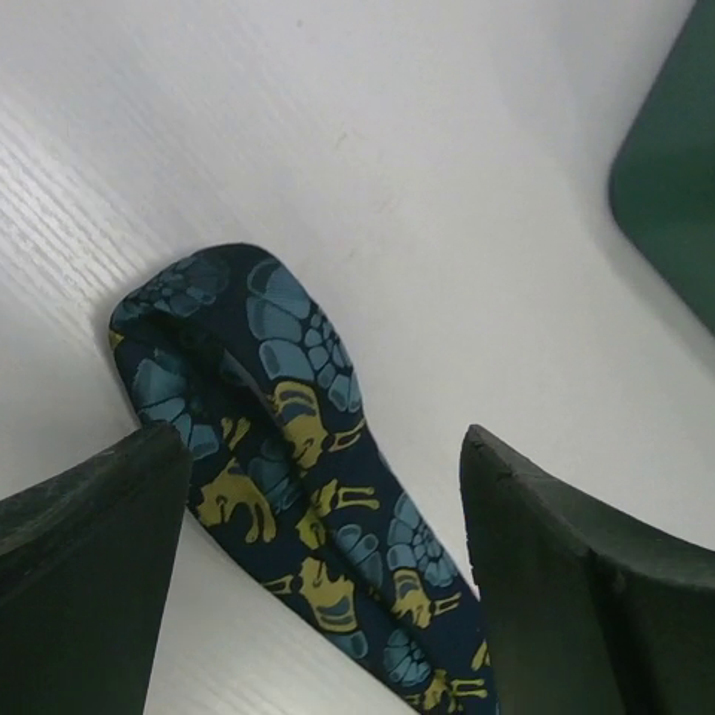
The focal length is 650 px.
How much space is there between your fingertips and the dark navy necktie at pixel column 228, row 350? [mm] Leave out the unit.
49
